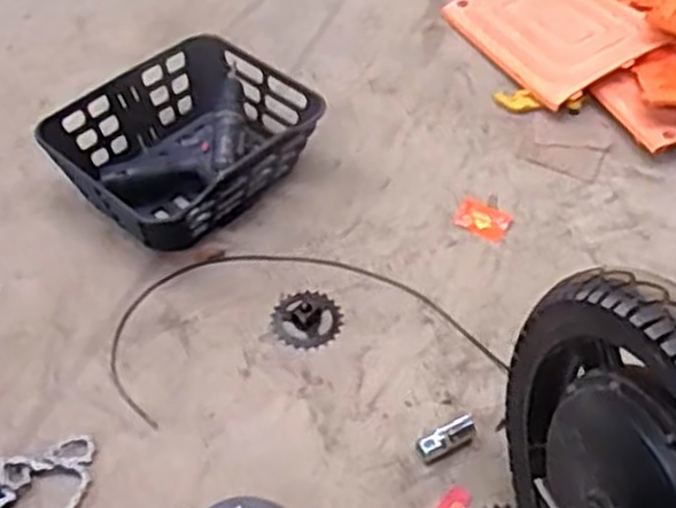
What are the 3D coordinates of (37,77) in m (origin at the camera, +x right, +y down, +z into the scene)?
(-0.484, -0.285, 1.356)

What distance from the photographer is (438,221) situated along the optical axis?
1.166m

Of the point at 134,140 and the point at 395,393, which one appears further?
the point at 134,140

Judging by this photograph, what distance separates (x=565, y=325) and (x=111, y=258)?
64.1 centimetres

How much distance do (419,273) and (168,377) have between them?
1.142 ft

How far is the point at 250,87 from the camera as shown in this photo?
1.222m

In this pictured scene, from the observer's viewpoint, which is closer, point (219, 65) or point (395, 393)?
point (395, 393)

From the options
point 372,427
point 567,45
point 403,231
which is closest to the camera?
point 372,427

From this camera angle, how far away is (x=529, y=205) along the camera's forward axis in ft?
3.899

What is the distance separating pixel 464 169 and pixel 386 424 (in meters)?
0.447

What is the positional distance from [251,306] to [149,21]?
26.42 inches

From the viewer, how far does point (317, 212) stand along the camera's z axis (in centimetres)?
116.9

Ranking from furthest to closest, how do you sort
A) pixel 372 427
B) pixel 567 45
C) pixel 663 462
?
pixel 567 45, pixel 372 427, pixel 663 462

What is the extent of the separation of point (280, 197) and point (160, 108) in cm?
23.8

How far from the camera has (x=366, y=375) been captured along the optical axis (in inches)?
39.27

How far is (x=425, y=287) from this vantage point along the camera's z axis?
1094 millimetres

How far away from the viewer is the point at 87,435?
93.8 centimetres

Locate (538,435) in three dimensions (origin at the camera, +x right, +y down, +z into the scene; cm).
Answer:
(19.2, 17.3, 80.5)

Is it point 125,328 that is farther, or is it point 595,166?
point 595,166

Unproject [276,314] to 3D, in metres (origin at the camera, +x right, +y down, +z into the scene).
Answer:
(-0.078, 0.076, 1.056)

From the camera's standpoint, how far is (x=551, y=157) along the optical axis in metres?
1.253

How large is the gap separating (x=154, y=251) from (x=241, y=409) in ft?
0.871

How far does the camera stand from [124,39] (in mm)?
1453
